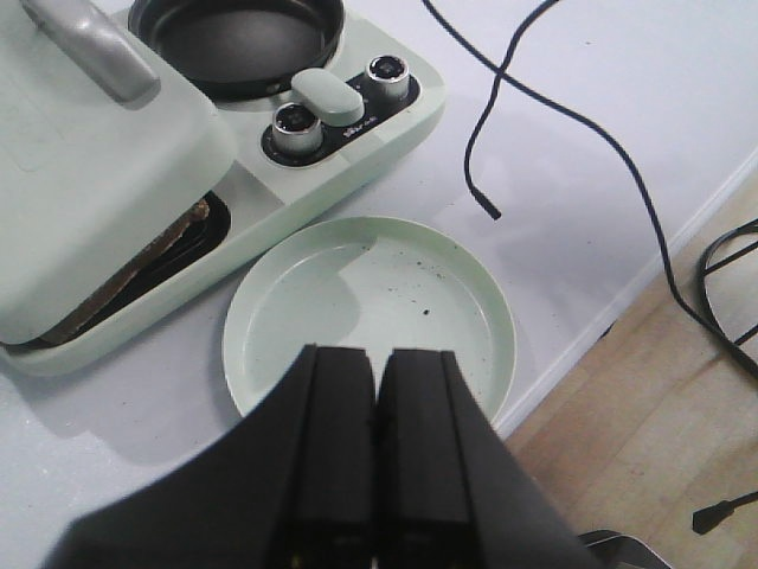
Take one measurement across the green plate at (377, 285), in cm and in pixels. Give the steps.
Actual size ~ 18.2 cm
Opposite edges: (228, 314), (510, 321)
Size in the image = sqrt((510 - 228)**2 + (321 - 314)**2) = 282 px
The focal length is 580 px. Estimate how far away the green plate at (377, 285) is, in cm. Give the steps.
Distance = focal length * actual size / size in the image = 580 * 18.2 / 282 = 37.4 cm
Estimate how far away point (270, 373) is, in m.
0.363
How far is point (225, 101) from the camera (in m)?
0.425
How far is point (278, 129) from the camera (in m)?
0.383
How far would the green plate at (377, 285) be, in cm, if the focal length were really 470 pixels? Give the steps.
Distance = focal length * actual size / size in the image = 470 * 18.2 / 282 = 30.3 cm
